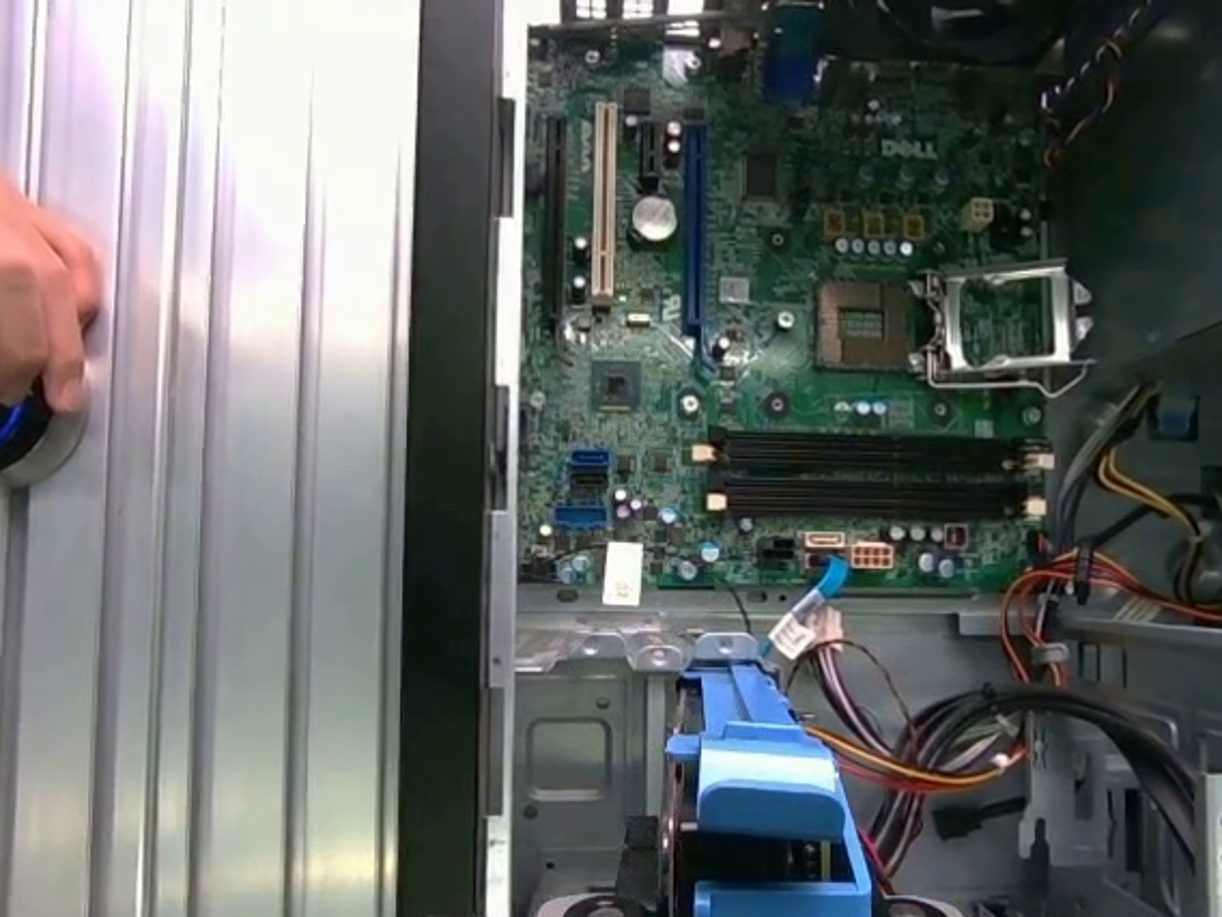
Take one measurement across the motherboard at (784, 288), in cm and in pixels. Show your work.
Physical size: about 21.9 cm
Opposite edges: (777, 585), (789, 103)
Apparent size = sqrt((789 - 777)^2 + (585 - 103)^2) = 482 px
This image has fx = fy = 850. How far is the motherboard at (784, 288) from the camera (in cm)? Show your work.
Distance from the camera = focal length * physical size / apparent size = 850 * 21.9 / 482 = 38.6 cm
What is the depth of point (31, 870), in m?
0.355
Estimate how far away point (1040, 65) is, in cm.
38.2
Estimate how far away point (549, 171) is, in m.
0.370
